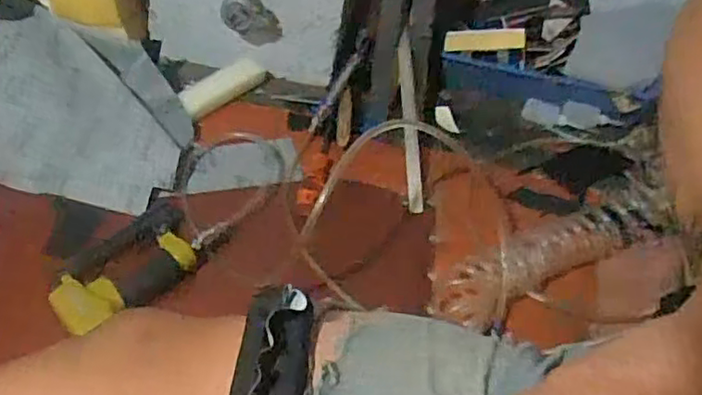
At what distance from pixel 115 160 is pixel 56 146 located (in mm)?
94

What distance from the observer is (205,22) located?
96.6 centimetres

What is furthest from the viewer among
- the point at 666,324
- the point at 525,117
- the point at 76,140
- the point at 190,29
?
the point at 525,117

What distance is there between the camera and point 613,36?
1.155m

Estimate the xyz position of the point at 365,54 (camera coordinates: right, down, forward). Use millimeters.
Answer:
(22, -240, 1062)

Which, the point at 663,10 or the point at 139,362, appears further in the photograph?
the point at 663,10

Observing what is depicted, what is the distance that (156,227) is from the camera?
0.796 m

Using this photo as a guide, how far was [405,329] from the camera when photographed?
0.483m

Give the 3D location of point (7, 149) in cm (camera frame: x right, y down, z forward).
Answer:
(-49.3, -6.6, 84.8)

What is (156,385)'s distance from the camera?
47.0 centimetres

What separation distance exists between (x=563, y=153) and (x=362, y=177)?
0.335m

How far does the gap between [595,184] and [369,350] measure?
2.187 feet

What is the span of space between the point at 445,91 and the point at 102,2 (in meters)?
0.576

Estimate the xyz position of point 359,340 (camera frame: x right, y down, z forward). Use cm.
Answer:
(0.4, 10.1, 47.1)

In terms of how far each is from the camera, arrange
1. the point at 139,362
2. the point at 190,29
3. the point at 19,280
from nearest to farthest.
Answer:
the point at 139,362 → the point at 19,280 → the point at 190,29

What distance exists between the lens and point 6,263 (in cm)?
75.4

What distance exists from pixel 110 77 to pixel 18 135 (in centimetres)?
16.9

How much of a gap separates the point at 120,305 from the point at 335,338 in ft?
1.152

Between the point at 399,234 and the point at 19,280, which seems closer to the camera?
the point at 19,280

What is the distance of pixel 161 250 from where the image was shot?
78.0cm

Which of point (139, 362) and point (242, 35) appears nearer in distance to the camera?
point (139, 362)

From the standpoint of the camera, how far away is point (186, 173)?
875 mm

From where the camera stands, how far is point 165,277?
30.31 inches
